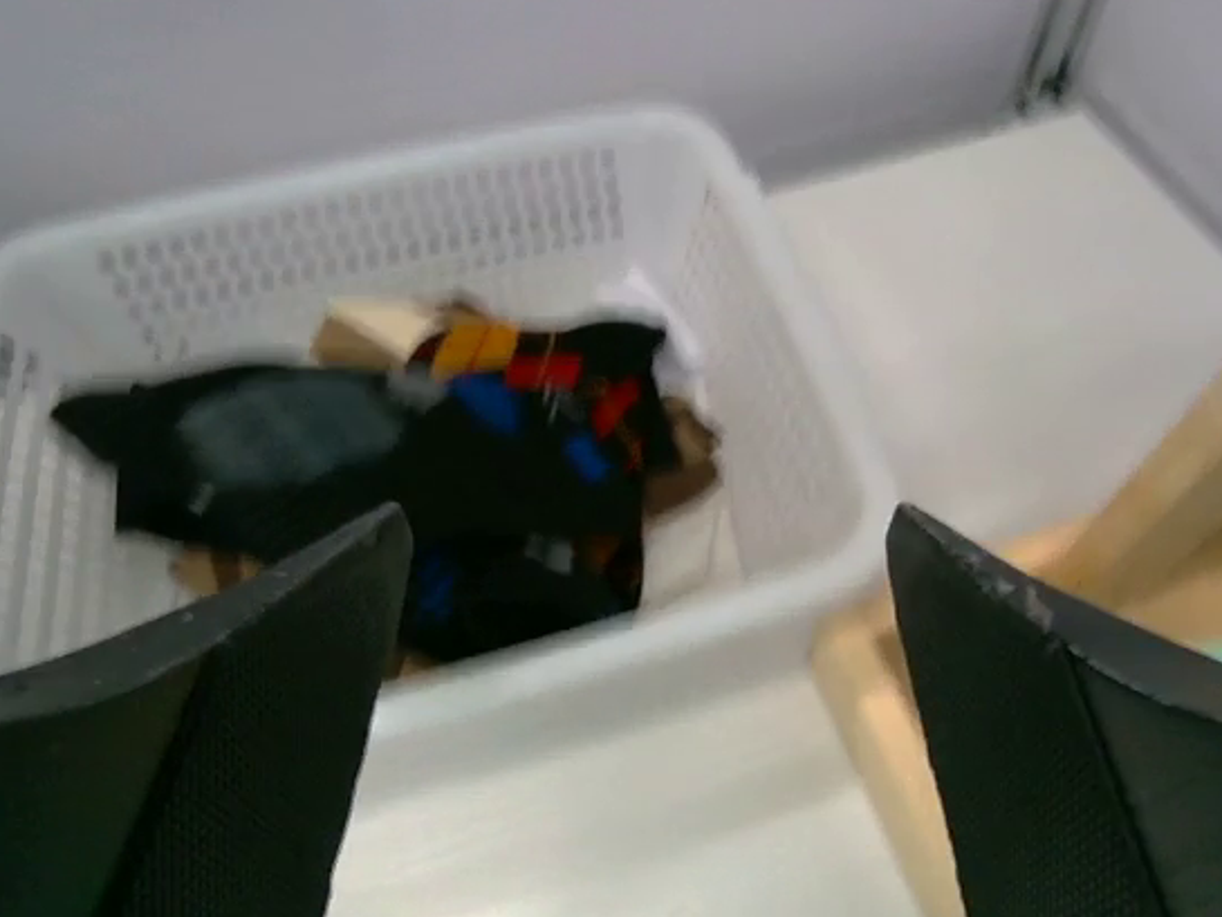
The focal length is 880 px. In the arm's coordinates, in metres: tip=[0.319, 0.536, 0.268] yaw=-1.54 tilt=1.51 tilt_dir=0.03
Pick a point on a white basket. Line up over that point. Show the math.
White basket: pixel (815, 400)
Going straight down, the gripper lands at: (649, 825)
Offset right in the picture ~ 0.064 m
Offset up in the picture ~ 0.134 m
Picture right, in the arm's axes = (cos(yaw), sin(yaw)) = (cos(-1.54), sin(-1.54)) = (0.031, -1.000)
Picture up, in the arm's axes = (-sin(yaw), cos(yaw)) = (1.000, 0.031)
Move = offset right * picture right + offset up * picture up = 0.064 * (0.031, -1.000) + 0.134 * (1.000, 0.031) = (0.136, -0.060) m
Goal = tip + move = (0.319, 0.536) + (0.136, -0.060) = (0.455, 0.476) m
Length of the move = sqrt(0.136**2 + (-0.060)**2) = 0.149 m
Lined up before moving (within 0.02 m)? 0.149 >= 0.02, so no
